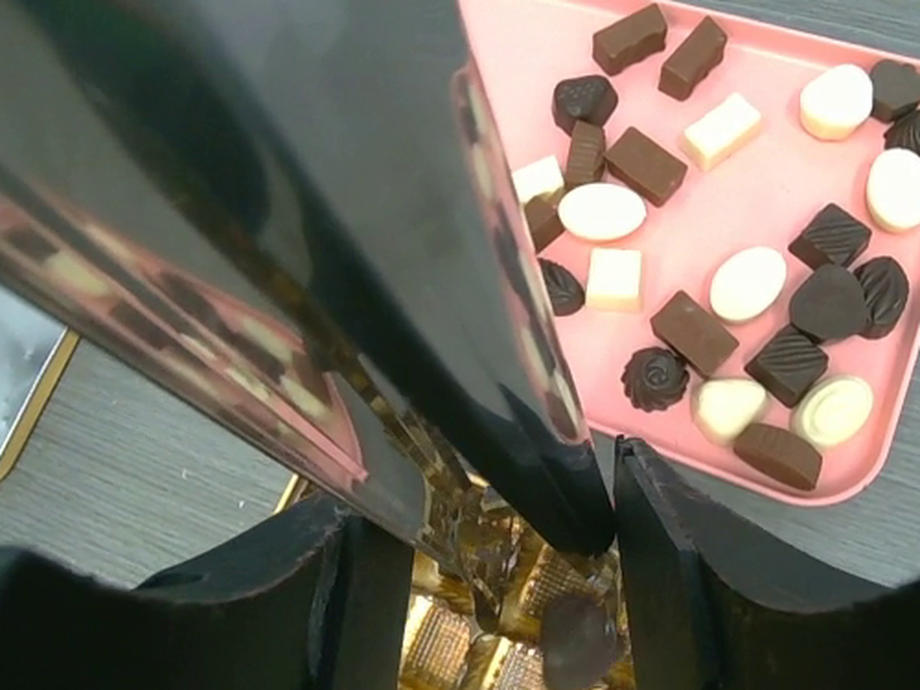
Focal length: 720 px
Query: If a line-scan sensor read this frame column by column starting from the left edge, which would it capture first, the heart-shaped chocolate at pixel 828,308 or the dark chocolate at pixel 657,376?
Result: the dark chocolate
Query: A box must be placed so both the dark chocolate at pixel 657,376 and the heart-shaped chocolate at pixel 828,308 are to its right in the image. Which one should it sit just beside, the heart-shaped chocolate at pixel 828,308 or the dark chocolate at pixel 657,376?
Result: the dark chocolate
